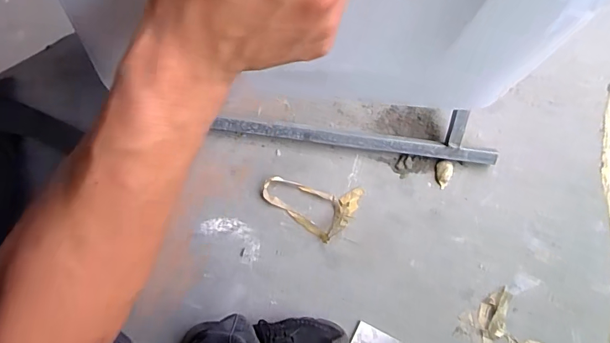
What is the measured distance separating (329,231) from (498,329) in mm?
343

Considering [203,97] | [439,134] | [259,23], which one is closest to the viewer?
[259,23]

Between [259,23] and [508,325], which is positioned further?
[508,325]

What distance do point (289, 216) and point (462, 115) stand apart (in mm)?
373

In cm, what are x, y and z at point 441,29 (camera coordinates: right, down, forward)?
(10.6, -11.0, 33.2)

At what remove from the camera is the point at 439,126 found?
0.852 meters

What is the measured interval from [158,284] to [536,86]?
83.0 centimetres

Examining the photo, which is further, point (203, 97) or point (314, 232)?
point (314, 232)

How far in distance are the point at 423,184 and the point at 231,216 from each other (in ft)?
1.229

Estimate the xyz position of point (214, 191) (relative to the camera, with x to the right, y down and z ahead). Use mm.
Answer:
(-174, 38, 824)

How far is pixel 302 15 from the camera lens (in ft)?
0.702

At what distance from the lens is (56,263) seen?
243 millimetres

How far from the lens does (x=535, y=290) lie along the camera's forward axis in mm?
774

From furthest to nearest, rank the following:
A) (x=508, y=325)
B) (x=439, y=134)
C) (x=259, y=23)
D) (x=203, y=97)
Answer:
(x=439, y=134) > (x=508, y=325) > (x=203, y=97) > (x=259, y=23)

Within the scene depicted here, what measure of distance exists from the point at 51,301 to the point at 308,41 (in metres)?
0.207

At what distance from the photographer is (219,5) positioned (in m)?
0.206

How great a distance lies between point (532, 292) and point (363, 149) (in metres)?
0.397

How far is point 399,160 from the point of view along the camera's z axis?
2.758ft

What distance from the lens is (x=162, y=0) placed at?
21.5 cm

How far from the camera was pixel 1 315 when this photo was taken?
9.31 inches

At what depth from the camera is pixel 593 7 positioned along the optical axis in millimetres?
338

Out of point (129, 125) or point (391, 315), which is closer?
point (129, 125)

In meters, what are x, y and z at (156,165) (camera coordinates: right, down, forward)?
(-0.084, -0.004, 0.241)
